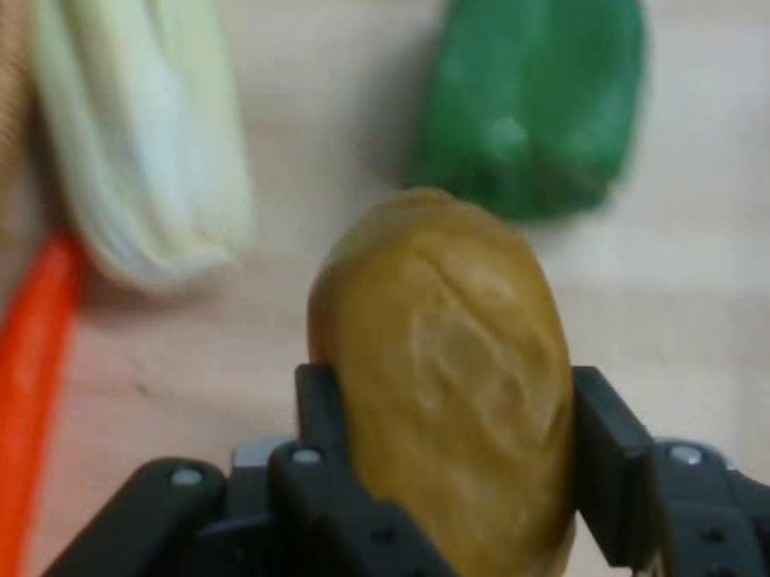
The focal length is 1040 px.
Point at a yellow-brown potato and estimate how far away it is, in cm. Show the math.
Pixel: (448, 370)
Opposite edges: (339, 385), (572, 385)
Apparent span = 572 - 339 = 233 px
Physical span ≈ 3.7 cm
Depth = focal length × physical span / apparent span = 1040 × 3.7 / 233 = 16.5 cm
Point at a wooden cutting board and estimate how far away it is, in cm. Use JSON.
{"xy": [706, 337], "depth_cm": 32.3}
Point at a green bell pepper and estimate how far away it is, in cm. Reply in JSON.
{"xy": [534, 76], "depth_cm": 29.0}
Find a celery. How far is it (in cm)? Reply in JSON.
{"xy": [138, 111], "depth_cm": 31.0}
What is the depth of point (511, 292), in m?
0.172
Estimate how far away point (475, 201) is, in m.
0.310
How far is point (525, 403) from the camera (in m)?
0.164
